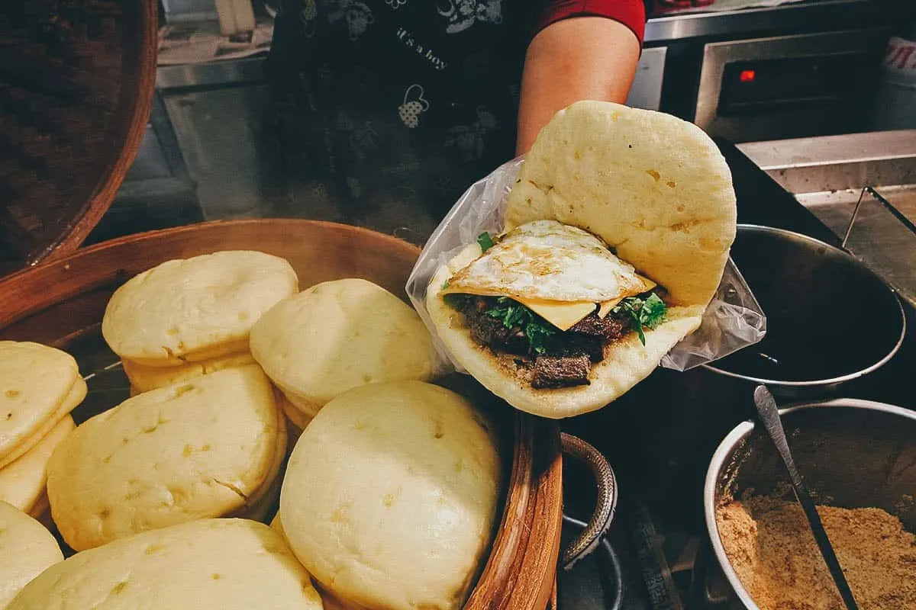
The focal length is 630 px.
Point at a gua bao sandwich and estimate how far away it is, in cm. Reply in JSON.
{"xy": [591, 261], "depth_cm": 31.5}
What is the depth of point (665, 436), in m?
0.379
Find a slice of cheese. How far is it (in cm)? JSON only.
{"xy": [559, 311], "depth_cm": 29.3}
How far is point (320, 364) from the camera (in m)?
0.341
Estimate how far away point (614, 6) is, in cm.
46.4
